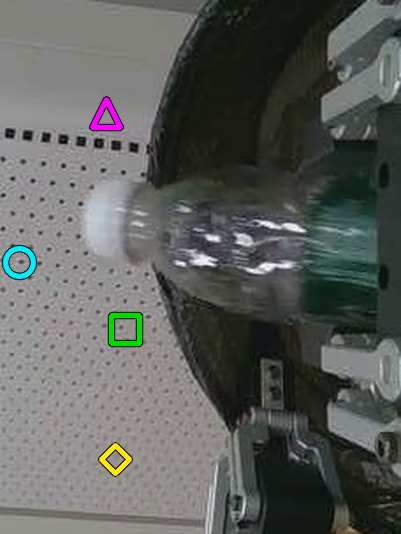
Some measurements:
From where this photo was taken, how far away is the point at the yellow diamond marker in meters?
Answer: 0.776
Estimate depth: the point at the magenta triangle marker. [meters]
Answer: 0.534
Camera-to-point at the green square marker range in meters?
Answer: 0.651
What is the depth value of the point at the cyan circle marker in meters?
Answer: 0.593
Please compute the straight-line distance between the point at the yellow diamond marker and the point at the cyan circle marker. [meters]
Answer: 0.294
